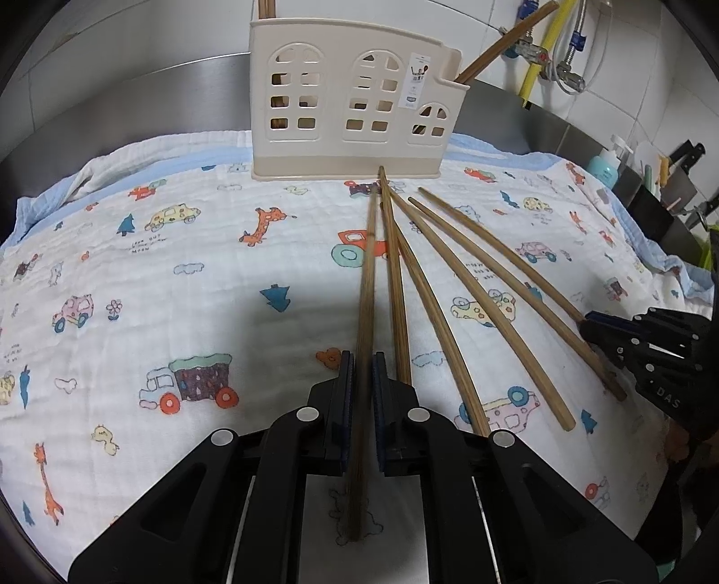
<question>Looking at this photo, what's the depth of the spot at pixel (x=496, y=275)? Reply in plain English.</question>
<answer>Approximately 7.2 inches.</answer>
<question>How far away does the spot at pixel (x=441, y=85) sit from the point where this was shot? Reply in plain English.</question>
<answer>7.2 inches or so.</answer>
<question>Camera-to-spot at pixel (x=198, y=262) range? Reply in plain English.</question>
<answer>6.0 inches.</answer>
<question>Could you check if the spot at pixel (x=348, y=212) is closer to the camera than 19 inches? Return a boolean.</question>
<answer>True</answer>
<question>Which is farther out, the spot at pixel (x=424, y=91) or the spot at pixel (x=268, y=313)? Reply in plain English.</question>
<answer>Looks like the spot at pixel (x=424, y=91).</answer>
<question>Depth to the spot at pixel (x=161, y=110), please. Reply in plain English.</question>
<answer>I'd estimate 7.7 inches.</answer>
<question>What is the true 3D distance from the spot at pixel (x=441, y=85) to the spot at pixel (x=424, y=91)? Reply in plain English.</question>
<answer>roughly 0.7 inches</answer>
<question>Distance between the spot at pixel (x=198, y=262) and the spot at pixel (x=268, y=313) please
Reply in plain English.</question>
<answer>The distance is about 2.5 inches.</answer>
